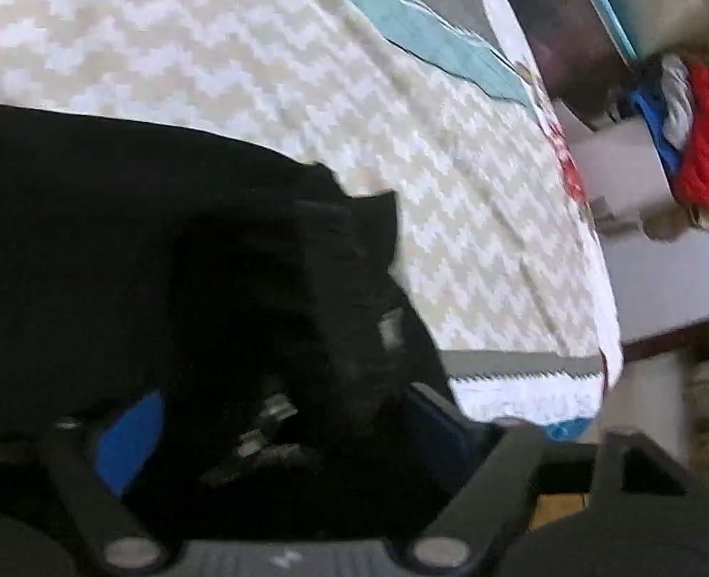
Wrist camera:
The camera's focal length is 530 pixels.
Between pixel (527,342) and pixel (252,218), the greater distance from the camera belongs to pixel (527,342).
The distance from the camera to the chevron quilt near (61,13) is 19.5 centimeters.
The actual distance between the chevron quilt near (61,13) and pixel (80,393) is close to 17.8 centimeters.
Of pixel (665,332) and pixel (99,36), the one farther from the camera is pixel (665,332).
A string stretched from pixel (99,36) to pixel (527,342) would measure 35.1 centimeters.
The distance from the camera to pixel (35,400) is 13.9 centimeters.
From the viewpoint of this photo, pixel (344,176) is 29.3 centimeters away.
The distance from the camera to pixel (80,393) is 15.0 centimeters.
